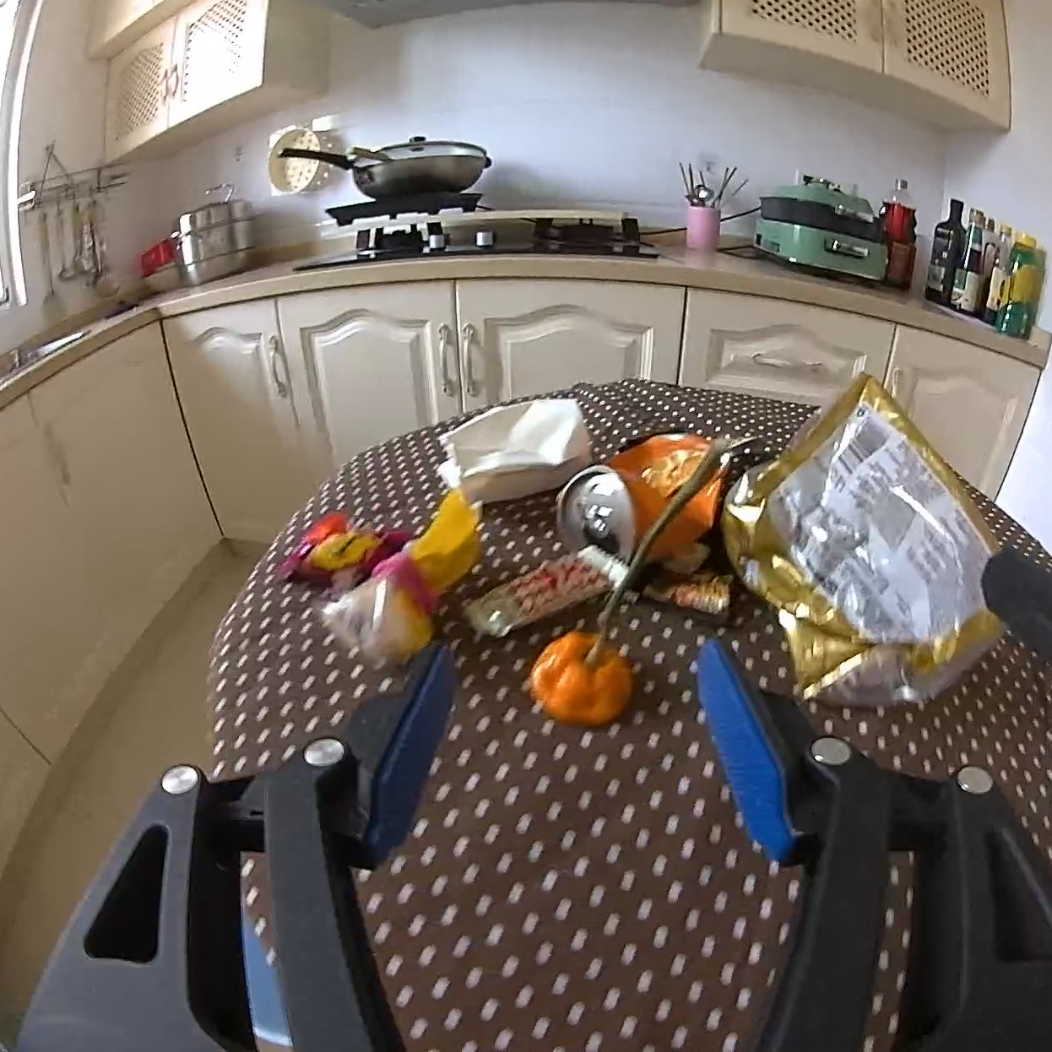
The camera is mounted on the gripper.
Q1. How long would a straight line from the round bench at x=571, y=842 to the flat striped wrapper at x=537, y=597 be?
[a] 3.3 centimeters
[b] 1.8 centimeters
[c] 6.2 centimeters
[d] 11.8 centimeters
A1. [d]

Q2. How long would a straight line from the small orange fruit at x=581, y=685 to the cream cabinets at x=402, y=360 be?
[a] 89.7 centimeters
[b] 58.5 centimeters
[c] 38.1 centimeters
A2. [a]

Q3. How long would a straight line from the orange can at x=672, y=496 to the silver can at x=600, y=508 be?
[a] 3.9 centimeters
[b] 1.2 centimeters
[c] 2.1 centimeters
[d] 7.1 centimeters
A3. [a]

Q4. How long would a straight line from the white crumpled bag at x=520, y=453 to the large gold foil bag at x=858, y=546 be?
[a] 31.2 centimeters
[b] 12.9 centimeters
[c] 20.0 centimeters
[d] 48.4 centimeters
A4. [c]

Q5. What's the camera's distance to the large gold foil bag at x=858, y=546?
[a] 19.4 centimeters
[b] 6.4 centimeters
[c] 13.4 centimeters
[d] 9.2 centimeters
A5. [a]

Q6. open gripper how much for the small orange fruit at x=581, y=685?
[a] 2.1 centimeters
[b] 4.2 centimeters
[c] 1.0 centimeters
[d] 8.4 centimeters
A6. [b]

